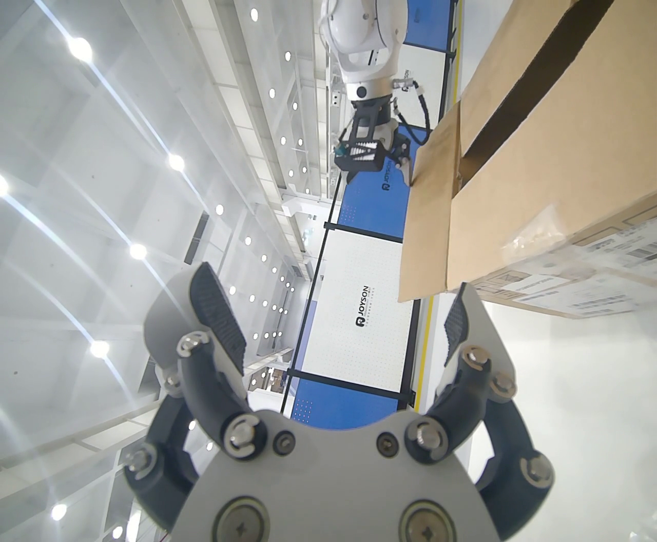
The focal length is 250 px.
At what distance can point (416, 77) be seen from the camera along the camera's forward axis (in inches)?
117.43

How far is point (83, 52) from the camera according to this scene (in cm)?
389.8

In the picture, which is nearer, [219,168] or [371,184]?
[371,184]

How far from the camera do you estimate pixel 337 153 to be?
339 mm

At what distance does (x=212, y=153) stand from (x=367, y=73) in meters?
9.185

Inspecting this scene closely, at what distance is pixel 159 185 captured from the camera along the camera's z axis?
6.504 metres

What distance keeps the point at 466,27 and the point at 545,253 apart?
13.983ft

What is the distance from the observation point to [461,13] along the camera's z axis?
3.061m

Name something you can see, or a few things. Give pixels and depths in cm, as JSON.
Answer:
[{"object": "box", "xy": [514, 179], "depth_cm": 19.7}]

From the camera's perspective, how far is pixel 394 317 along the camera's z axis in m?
2.367

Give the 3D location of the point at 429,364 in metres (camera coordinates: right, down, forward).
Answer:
(0.761, 0.757, 1.986)

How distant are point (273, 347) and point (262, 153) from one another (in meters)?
7.950

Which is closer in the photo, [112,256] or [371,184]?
[371,184]

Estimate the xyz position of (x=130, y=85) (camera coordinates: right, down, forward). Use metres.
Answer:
(-4.499, -4.053, 4.957)

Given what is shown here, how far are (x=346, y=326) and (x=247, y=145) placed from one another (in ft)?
29.378

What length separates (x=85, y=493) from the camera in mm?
5198

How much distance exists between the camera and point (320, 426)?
2112 mm

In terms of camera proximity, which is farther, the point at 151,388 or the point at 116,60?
the point at 151,388
